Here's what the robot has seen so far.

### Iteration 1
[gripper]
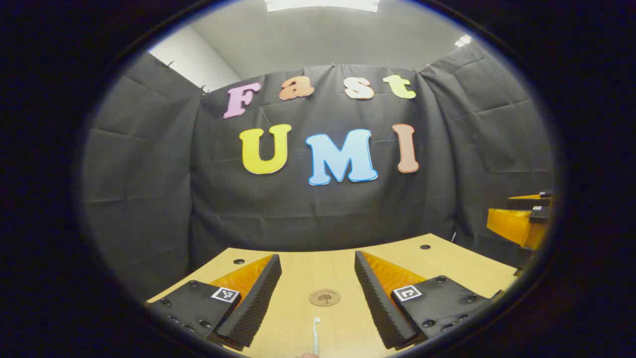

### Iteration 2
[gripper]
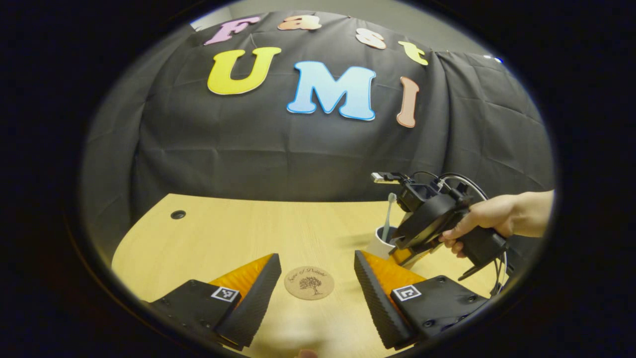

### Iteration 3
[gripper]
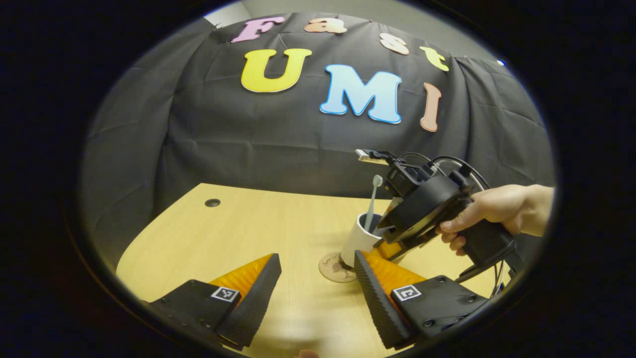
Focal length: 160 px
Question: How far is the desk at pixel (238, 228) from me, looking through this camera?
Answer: 0.402 m

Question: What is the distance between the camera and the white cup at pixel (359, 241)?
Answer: 0.269 m

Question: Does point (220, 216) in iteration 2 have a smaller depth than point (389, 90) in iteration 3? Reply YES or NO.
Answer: YES

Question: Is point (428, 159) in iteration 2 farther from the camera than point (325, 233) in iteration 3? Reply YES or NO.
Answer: YES

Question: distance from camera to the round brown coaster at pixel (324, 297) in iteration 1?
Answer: 0.396 m

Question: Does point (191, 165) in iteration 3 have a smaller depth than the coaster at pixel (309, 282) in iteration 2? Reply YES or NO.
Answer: NO

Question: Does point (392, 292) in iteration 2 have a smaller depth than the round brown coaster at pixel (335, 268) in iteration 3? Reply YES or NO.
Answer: YES

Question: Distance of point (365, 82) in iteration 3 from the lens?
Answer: 0.625 m

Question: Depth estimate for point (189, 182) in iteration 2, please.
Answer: 0.598 m

